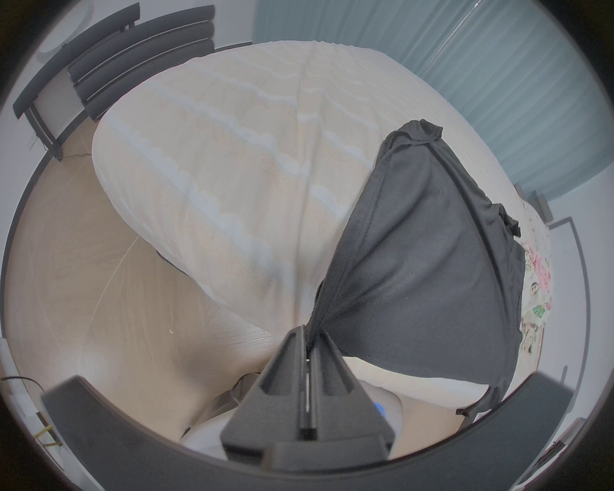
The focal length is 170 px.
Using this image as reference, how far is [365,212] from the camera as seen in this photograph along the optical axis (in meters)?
0.137

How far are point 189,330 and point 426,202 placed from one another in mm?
646

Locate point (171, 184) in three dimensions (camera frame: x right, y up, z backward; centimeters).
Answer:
(-11.1, 5.0, -10.9)

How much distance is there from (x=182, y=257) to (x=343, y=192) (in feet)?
0.496

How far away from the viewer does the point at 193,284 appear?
1.495 ft

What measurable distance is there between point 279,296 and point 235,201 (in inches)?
3.13

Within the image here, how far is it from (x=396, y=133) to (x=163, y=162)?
0.275 metres

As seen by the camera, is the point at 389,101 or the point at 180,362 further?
the point at 180,362

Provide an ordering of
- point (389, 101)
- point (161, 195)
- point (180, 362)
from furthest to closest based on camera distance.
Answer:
1. point (180, 362)
2. point (389, 101)
3. point (161, 195)

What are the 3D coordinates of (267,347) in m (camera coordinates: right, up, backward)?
(-0.120, -0.314, -0.459)

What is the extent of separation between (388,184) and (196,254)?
19.0 centimetres

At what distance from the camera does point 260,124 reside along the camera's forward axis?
14.6 cm

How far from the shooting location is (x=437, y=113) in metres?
0.367

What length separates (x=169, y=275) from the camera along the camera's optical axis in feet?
1.444

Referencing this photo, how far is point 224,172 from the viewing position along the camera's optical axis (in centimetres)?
12.2

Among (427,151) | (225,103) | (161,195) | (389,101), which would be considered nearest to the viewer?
(161,195)

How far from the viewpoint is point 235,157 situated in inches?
5.05

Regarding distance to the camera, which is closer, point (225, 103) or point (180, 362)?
point (225, 103)

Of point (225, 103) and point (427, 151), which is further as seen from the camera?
point (427, 151)

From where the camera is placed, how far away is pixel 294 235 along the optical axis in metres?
0.124

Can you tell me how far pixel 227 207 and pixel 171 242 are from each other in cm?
6.2

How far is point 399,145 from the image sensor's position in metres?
0.179

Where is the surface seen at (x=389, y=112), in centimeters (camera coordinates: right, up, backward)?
(15.4, 24.7, -23.7)
